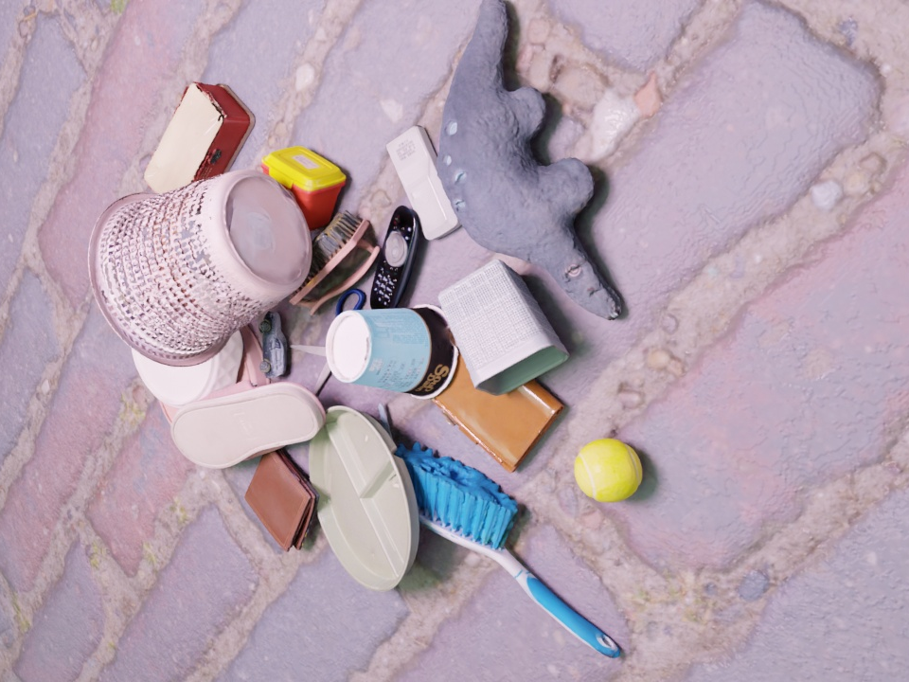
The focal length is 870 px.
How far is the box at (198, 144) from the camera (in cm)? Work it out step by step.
Edges: (220, 84), (165, 192)
Actual size ≈ 16.3 cm
Size in the image = √((220 - 165)² + (192 - 84)²) = 121 px
Distance = focal length · actual size / size in the image = 870 · 16.3 / 121 = 117.2 cm
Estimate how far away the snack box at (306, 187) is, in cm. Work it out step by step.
Edges: (270, 152), (328, 224)
Actual size ≈ 11.3 cm
Size in the image = √((328 - 270)² + (224 - 152)²) = 92 px
Distance = focal length · actual size / size in the image = 870 · 11.3 / 92 = 106.9 cm
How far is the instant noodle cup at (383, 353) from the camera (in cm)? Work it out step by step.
Edges: (325, 353), (458, 353)
Actual size ≈ 14.9 cm
Size in the image = 458 - 325 = 133 px
Distance = focal length · actual size / size in the image = 870 · 14.9 / 133 = 97.5 cm
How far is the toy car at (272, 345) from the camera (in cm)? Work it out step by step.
Edges: (272, 311), (275, 379)
Actual size ≈ 9.1 cm
Size in the image = √((275 - 272)² + (379 - 311)²) = 68 px
Distance = focal length · actual size / size in the image = 870 · 9.1 / 68 = 116.4 cm
